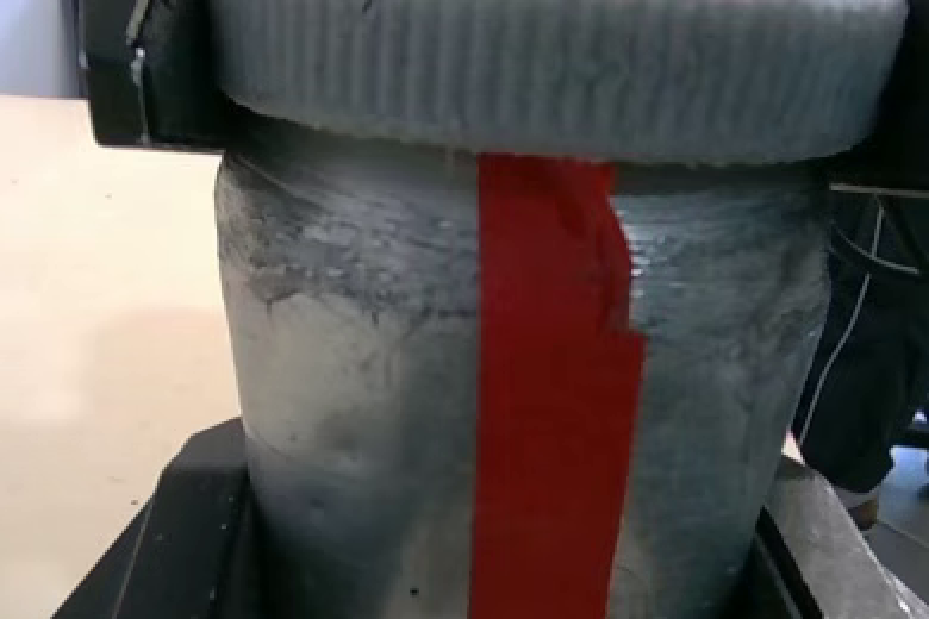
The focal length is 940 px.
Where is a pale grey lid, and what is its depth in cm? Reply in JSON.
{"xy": [365, 60], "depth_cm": 5.4}
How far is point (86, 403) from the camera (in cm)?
31.1
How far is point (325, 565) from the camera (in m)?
0.069
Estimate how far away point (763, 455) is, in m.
0.065
